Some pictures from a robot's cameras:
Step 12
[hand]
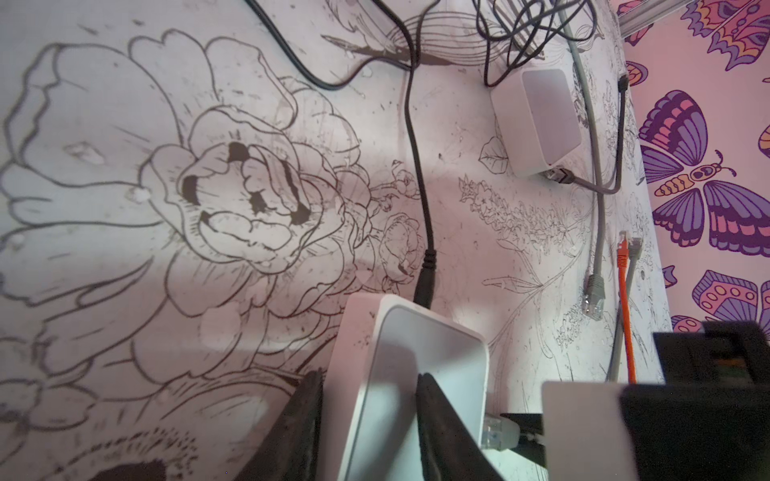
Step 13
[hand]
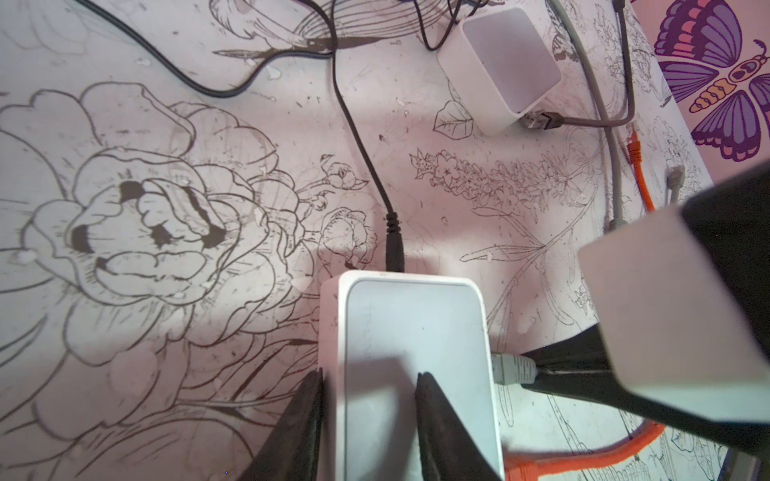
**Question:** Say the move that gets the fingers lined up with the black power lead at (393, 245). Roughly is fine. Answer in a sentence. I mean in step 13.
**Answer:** To face the black power lead at (393, 245) head-on, the hand should translate 1 centimetre right and 3 centimetres up.

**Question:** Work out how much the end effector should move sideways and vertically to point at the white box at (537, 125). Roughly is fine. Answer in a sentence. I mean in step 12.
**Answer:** To point right at the white box at (537, 125), I need to shift 12 centimetres right and 7 centimetres up.

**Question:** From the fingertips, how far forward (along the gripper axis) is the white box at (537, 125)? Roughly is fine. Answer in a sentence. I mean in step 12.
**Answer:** Only counting the approach direction, the white box at (537, 125) is forward of the fingertip plane by 14 centimetres.

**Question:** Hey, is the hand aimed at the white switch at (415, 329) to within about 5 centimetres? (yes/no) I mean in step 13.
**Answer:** Yes.

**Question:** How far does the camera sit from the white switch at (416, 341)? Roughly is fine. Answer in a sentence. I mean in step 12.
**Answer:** The estimated depth of the white switch at (416, 341) from the camera is 10 centimetres.

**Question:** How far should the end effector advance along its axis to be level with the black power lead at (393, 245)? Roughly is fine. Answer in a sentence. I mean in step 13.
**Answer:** The remaining forward travel before the fingers are even with the black power lead at (393, 245) is 5 centimetres.

